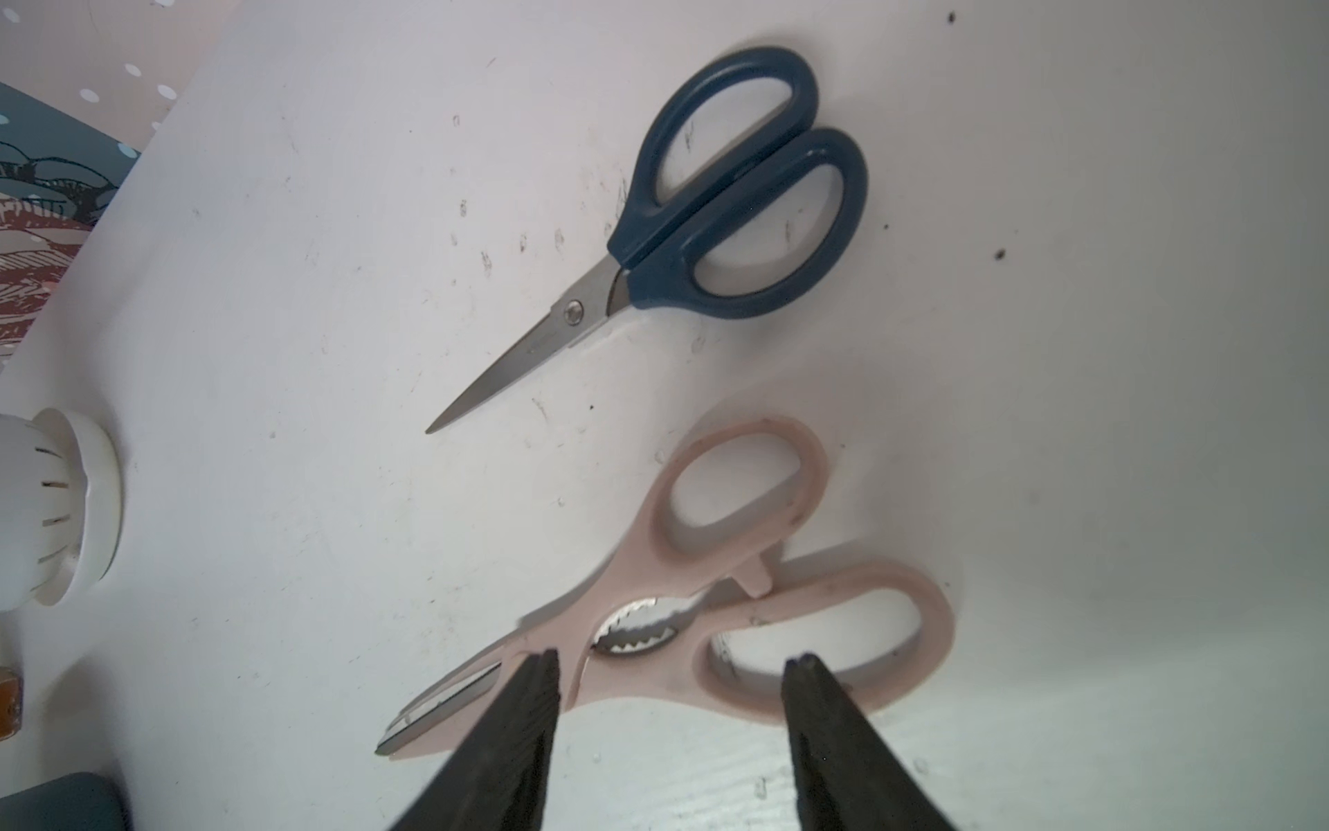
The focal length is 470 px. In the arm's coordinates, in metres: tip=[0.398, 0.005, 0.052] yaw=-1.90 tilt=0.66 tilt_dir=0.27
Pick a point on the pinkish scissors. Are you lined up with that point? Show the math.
Pinkish scissors: pixel (657, 667)
Spot straight below the gripper: (719, 619)
Error right in the picture ≈ -0.020 m
Error up in the picture ≈ -0.016 m
Picture right, in the arm's axes = (cos(yaw), sin(yaw)) = (cos(-1.90), sin(-1.90)) = (-0.323, -0.946)
Picture up, in the arm's axes = (-sin(yaw), cos(yaw)) = (0.946, -0.323)
Move = error right × picture right + error up × picture up = -0.020 × (-0.323, -0.946) + (-0.016) × (0.946, -0.323) = (-0.009, 0.024) m
Target = tip + move = (0.398, 0.005) + (-0.009, 0.024) = (0.389, 0.029) m
Length of the move = √((-0.009)² + 0.024²) = 0.026 m
Lined up (within 0.02 m)? 0.026 ≥ 0.02, so no
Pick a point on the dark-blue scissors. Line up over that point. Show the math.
Dark-blue scissors: pixel (666, 235)
Spot straight below the gripper: (719, 619)
Error right in the picture ≈ -0.014 m
Error up in the picture ≈ 0.102 m
Picture right, in the arm's axes = (cos(yaw), sin(yaw)) = (cos(-1.90), sin(-1.90)) = (-0.323, -0.946)
Picture up, in the arm's axes = (-sin(yaw), cos(yaw)) = (0.946, -0.323)
Move = error right × picture right + error up × picture up = -0.014 × (-0.323, -0.946) + 0.102 × (0.946, -0.323) = (0.101, -0.020) m
Target = tip + move = (0.398, 0.005) + (0.101, -0.020) = (0.499, -0.015) m
Length of the move = √(0.101² + (-0.020)²) = 0.103 m
Already lined up (within 0.02 m)? 0.103 ≥ 0.02, so no
